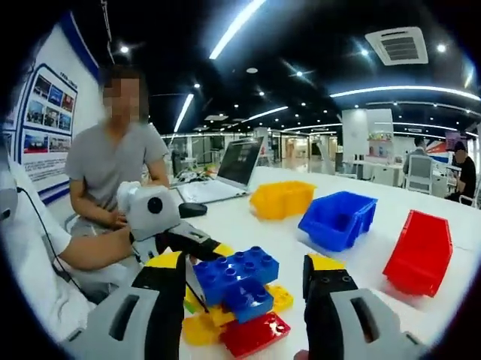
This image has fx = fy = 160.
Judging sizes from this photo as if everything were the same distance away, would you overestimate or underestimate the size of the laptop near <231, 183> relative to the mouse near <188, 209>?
underestimate

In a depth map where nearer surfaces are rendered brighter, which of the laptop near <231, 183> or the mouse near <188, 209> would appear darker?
the laptop

